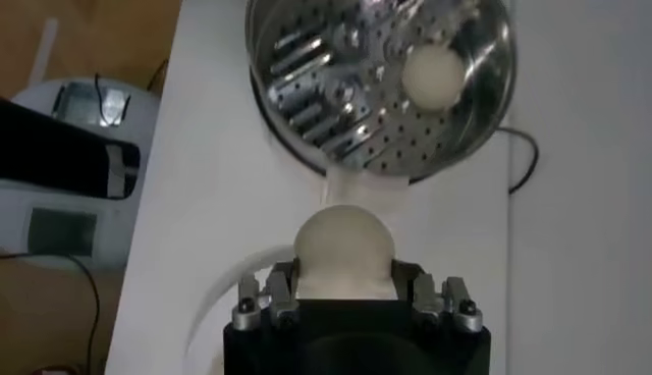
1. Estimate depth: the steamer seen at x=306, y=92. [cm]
39.5 centimeters, roughly.
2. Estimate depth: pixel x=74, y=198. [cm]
94.0 centimeters, roughly.
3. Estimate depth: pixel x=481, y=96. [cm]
38.8 centimeters, roughly.
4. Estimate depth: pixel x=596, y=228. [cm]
42.2 centimeters, roughly.
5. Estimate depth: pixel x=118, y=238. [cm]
94.5 centimeters, roughly.
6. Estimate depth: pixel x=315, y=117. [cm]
39.3 centimeters, roughly.
